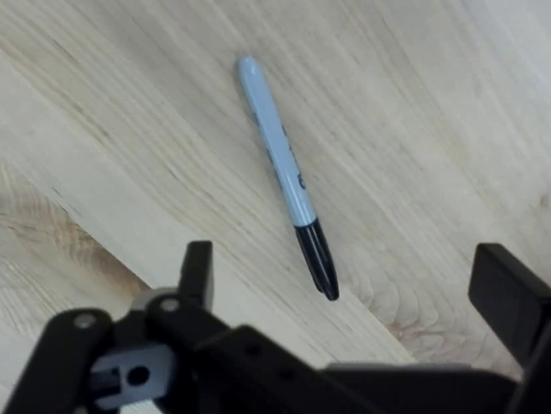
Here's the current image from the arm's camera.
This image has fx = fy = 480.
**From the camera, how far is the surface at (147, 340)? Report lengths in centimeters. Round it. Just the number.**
11

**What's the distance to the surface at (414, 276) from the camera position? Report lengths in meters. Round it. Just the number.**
0.27

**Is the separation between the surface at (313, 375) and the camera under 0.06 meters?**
No

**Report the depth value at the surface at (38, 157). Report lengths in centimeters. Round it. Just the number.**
24

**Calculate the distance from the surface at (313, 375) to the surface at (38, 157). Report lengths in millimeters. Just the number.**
211

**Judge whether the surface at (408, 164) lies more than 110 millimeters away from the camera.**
Yes

